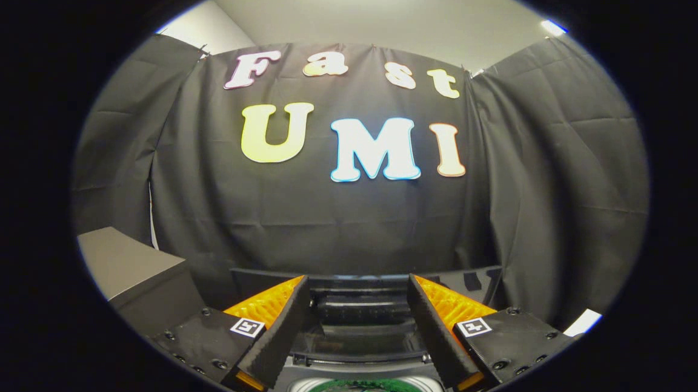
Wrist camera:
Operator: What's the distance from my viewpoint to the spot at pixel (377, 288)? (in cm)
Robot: 17.3 centimeters
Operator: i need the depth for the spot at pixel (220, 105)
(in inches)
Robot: 27.1 inches
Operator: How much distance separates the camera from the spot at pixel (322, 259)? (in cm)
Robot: 70.4 centimeters
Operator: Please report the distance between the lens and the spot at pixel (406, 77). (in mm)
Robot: 829 millimeters
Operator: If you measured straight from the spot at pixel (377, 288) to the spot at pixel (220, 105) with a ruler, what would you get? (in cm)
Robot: 101.0 centimeters
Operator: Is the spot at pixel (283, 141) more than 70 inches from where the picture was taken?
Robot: No
